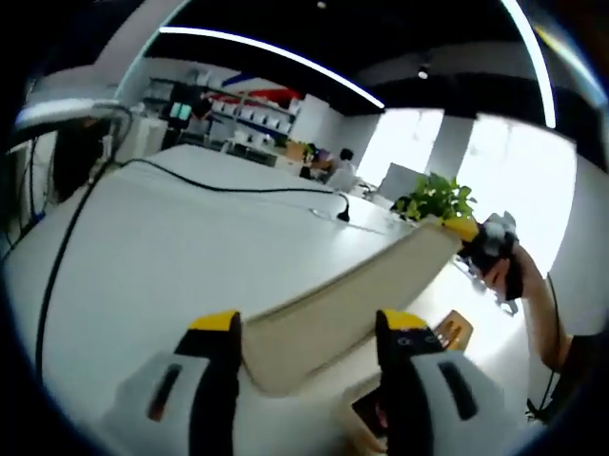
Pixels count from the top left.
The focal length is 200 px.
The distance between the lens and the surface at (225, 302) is 13.4 cm.
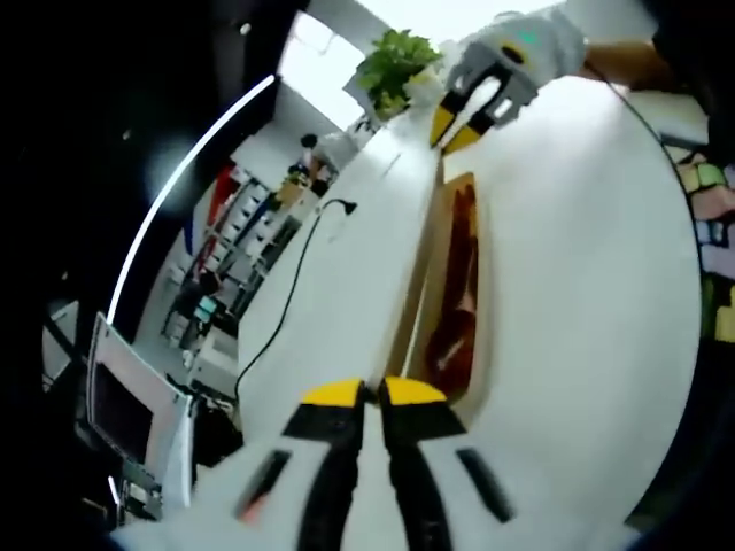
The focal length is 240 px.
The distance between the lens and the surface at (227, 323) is 339.2 cm.
